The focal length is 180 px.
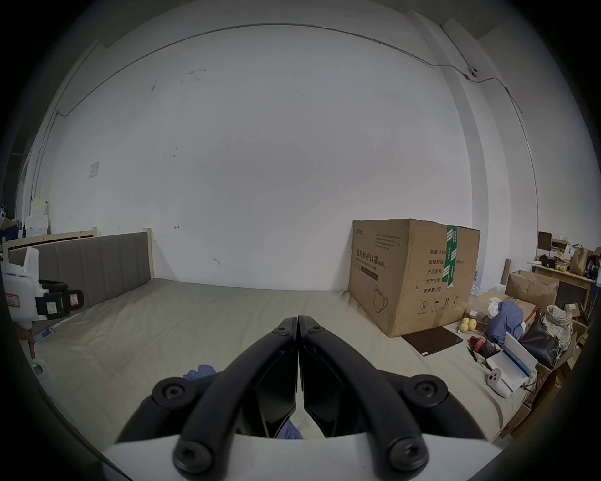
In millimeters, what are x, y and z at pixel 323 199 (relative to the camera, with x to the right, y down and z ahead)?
(152, -273, 1156)

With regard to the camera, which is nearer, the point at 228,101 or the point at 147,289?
the point at 147,289

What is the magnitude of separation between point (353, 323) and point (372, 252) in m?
0.378

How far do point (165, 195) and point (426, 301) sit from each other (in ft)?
5.637

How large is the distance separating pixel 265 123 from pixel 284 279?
1105 millimetres

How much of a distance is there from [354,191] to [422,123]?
104.8 cm

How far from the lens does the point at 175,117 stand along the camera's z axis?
38.95 inches

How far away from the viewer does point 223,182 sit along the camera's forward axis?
1.089m

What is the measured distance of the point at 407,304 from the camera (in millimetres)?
612

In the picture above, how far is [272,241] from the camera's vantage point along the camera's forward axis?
45.45 inches

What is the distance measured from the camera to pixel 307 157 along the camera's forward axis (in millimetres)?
1118

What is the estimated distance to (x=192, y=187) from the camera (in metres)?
1.071

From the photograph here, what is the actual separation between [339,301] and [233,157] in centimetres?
116.1

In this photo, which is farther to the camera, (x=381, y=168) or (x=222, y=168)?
(x=381, y=168)

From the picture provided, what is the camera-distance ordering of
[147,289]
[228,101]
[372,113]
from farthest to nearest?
[372,113]
[228,101]
[147,289]

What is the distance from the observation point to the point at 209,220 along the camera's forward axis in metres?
1.105

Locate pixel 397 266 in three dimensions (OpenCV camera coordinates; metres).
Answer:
(0.392, 0.105, 0.647)

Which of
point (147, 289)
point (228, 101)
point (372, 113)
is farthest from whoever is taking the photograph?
point (372, 113)

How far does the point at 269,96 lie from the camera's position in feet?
3.429

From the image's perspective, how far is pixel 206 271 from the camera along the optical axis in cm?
113.5

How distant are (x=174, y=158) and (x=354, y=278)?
1576 millimetres

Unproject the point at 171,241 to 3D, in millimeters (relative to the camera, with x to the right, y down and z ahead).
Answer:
(-957, 4, 1091)

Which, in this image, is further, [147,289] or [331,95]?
[331,95]
